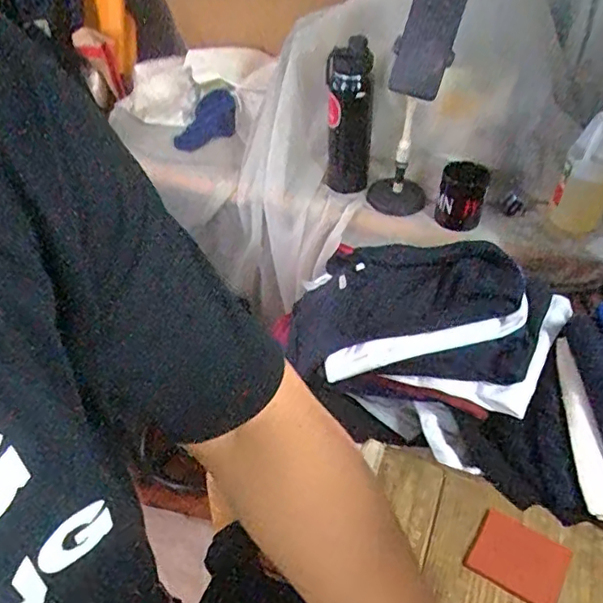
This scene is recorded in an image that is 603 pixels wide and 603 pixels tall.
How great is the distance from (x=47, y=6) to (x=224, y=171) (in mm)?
979

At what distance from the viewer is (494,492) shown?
2.203 ft

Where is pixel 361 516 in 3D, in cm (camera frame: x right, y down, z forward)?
(3.4, 12.1, 31.7)

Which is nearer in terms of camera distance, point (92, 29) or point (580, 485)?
point (580, 485)

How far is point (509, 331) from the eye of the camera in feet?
2.148

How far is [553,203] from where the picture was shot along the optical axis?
1043mm

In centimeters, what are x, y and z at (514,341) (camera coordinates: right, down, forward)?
(24.6, 4.6, 65.0)

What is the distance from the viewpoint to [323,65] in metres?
1.038

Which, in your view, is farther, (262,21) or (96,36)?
(96,36)

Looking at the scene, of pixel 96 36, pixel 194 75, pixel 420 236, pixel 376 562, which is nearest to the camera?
pixel 376 562

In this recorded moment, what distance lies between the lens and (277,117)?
3.616ft

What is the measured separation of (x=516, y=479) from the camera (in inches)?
27.20

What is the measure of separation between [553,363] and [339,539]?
453 millimetres

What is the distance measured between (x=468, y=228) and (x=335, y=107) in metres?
0.333

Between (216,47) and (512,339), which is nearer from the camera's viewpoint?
(512,339)

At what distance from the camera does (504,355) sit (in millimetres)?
657

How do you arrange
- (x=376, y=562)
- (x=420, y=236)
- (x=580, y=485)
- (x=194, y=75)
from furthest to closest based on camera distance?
(x=194, y=75), (x=420, y=236), (x=580, y=485), (x=376, y=562)

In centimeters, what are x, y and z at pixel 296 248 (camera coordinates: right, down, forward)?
(-1.1, -10.8, 113.8)

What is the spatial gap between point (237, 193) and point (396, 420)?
1.971 feet

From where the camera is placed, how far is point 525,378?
26.89 inches

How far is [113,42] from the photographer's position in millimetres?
1547

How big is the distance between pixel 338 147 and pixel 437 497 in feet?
2.203

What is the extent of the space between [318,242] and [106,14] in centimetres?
96.5
